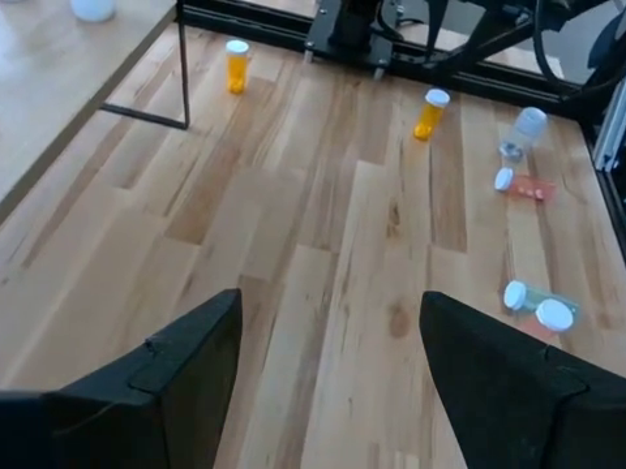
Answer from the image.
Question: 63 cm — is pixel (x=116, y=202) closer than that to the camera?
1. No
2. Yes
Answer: 2

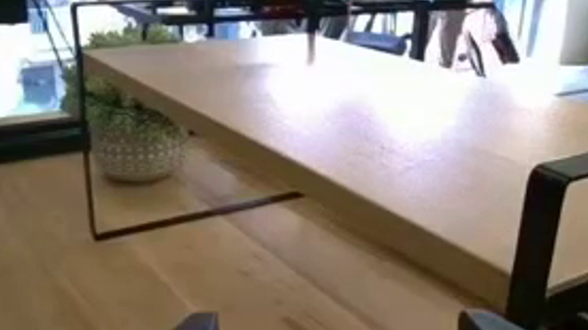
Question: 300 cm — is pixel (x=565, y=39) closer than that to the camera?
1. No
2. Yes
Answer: 1

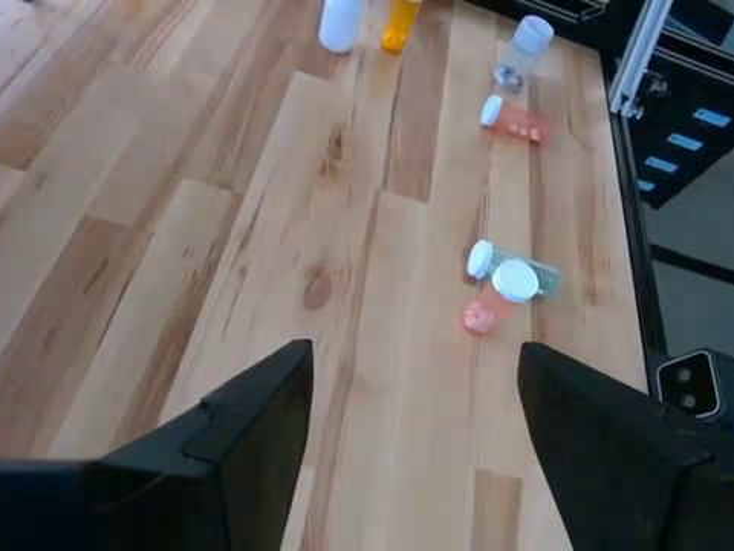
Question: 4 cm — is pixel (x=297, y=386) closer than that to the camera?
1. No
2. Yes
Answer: 1

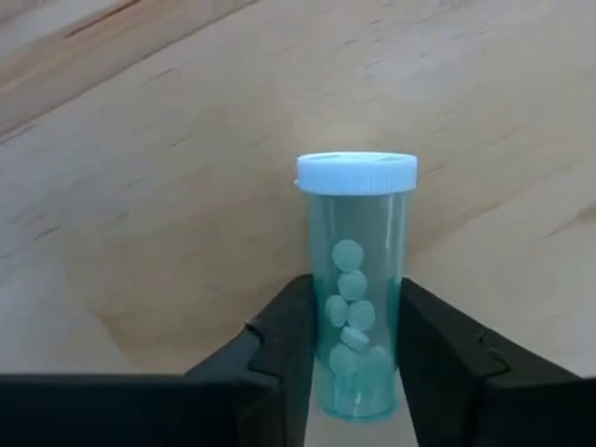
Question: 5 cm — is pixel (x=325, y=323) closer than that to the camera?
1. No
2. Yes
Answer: 1

